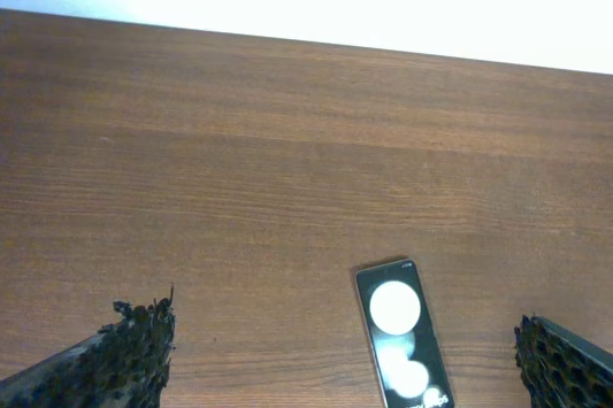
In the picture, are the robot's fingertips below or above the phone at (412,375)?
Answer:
above
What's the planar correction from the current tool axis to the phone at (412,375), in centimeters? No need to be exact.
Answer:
6 right, 27 down
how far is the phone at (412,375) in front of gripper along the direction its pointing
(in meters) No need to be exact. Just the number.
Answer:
0.20
